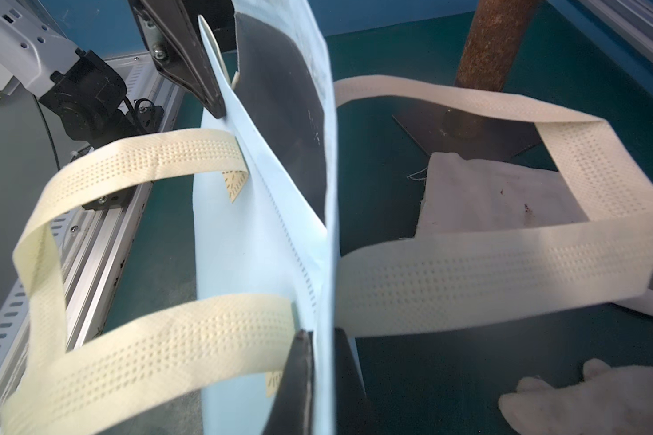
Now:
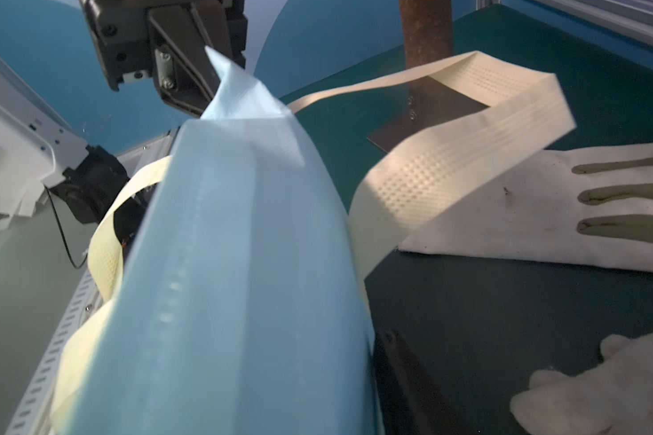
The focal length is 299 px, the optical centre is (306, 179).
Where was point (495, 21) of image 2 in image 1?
[538, 20]
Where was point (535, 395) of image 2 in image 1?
[522, 398]
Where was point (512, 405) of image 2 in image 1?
[500, 402]
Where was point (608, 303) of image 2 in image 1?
[596, 330]
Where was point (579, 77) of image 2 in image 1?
[609, 107]
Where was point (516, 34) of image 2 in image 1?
[557, 42]
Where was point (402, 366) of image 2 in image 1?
on the gripper
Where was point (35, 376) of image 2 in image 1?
[14, 290]
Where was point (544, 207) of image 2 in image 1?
hidden
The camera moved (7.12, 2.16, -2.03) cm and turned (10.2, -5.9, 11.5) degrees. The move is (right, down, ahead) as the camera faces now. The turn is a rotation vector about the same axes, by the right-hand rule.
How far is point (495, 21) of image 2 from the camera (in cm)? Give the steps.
In image 1: (538, 20)
Lens distortion: small, but non-square pixels can throw off triangulation
Estimated depth ≈ 57.9 cm
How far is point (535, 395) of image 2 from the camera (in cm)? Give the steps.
In image 1: (522, 398)
Lens distortion: small, but non-square pixels can throw off triangulation
Estimated depth ≈ 21.7 cm
